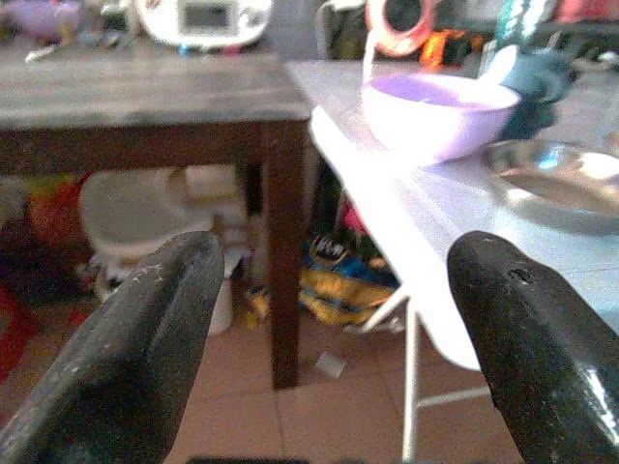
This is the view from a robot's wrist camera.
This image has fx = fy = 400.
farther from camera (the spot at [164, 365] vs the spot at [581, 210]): The spot at [581, 210].
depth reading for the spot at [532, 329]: 0.065 metres.
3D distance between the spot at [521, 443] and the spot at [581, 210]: 0.238 metres.
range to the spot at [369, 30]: 0.832 metres.
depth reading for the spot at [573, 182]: 0.344 metres.
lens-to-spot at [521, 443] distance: 0.069 metres.
